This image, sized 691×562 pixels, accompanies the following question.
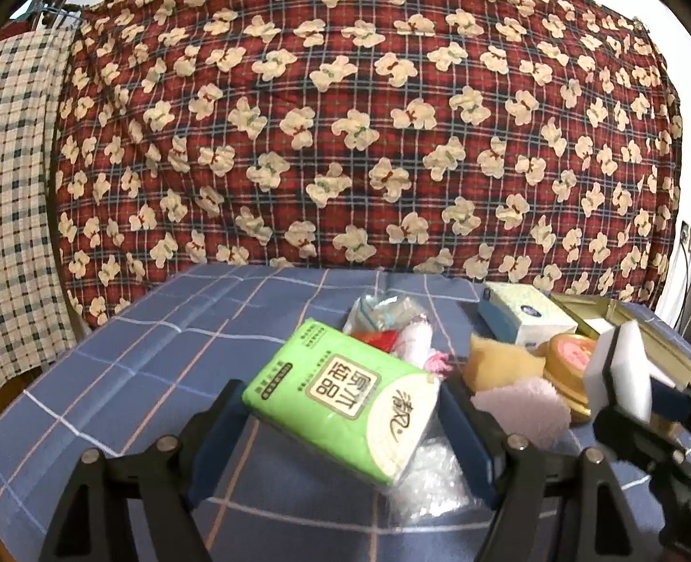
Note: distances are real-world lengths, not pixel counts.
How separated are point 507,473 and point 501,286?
1.173ft

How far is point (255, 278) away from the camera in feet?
1.579

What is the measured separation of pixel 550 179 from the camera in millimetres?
453

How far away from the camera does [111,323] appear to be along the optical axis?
30.1 centimetres

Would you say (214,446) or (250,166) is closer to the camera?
(214,446)

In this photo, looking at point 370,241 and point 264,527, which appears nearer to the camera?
point 264,527

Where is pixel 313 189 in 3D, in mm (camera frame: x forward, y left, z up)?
(487, 54, 158)

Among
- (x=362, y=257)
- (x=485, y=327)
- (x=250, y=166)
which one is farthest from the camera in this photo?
(x=362, y=257)

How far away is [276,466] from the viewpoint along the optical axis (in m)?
0.160

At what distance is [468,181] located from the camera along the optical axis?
1.539 ft

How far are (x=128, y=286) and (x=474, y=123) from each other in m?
0.831

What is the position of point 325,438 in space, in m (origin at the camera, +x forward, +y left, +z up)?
(0.090, 0.007, -0.054)

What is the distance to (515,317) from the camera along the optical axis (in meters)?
0.292

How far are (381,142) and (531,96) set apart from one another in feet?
1.045

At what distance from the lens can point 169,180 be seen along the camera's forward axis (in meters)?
0.507

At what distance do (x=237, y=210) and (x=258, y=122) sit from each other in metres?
0.168

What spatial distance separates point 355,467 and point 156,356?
0.265m

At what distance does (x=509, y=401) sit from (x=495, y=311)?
20.0 cm

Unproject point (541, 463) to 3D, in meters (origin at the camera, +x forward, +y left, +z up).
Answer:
(0.055, -0.055, -0.049)

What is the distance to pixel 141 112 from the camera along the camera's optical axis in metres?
0.419

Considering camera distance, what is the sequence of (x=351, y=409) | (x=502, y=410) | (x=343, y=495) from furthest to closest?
(x=502, y=410) → (x=343, y=495) → (x=351, y=409)

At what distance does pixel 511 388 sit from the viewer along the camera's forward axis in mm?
178

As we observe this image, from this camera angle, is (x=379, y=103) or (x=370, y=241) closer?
(x=379, y=103)
